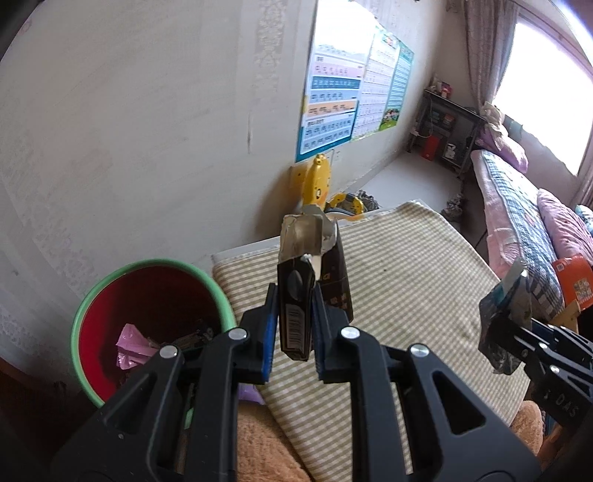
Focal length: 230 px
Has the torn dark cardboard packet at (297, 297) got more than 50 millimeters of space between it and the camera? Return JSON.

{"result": true}

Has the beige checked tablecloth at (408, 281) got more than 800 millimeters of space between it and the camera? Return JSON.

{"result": false}

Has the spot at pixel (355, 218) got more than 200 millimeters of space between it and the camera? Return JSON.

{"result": true}

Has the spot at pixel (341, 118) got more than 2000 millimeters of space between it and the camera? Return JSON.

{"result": false}

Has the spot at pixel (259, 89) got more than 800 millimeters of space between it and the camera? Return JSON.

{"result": false}

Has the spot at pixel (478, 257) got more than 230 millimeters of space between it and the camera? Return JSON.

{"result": true}

